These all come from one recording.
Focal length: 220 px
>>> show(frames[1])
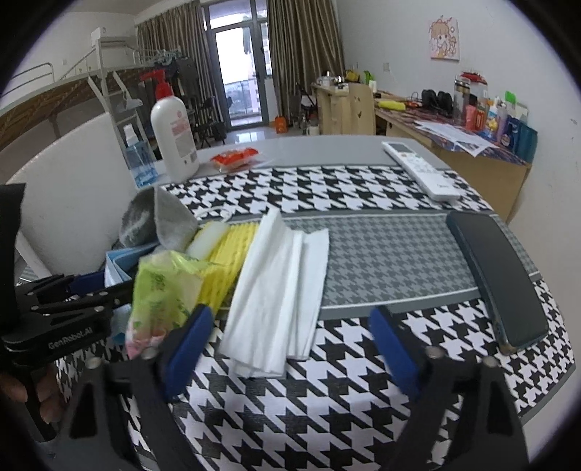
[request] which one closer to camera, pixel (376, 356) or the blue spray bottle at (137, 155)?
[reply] pixel (376, 356)
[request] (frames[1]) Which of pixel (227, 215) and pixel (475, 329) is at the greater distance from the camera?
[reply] Probably pixel (227, 215).
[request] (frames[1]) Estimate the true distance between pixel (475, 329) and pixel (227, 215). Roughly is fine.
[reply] 26 cm
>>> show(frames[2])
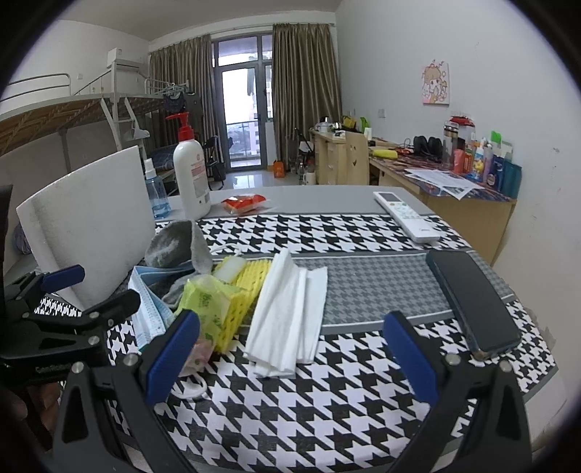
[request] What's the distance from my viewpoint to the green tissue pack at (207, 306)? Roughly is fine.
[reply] The depth is 14 cm.
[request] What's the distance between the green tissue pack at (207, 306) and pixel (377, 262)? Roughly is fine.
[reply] It comes to 20 cm.
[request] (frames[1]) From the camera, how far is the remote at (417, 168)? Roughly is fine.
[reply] Somewhere near 26 cm.
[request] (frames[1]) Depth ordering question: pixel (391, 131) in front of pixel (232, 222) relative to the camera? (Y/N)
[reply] N
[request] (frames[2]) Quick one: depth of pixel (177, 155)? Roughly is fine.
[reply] Roughly 32 cm from the viewpoint.
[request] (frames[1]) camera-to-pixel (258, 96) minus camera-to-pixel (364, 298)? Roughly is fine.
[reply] by 293 cm
